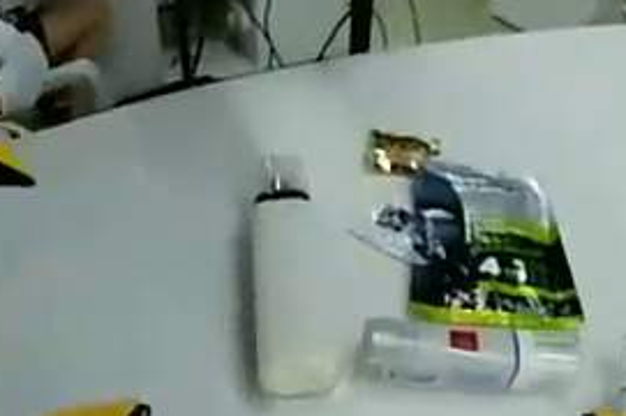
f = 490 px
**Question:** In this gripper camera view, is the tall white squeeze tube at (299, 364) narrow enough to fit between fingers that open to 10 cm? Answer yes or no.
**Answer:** yes

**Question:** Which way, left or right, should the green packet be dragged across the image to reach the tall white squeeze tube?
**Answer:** left

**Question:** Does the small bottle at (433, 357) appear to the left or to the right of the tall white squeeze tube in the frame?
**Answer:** right

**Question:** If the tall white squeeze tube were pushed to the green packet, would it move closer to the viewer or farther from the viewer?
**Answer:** farther

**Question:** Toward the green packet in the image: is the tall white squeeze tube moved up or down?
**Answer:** up

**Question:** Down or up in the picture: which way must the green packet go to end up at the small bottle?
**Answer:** down

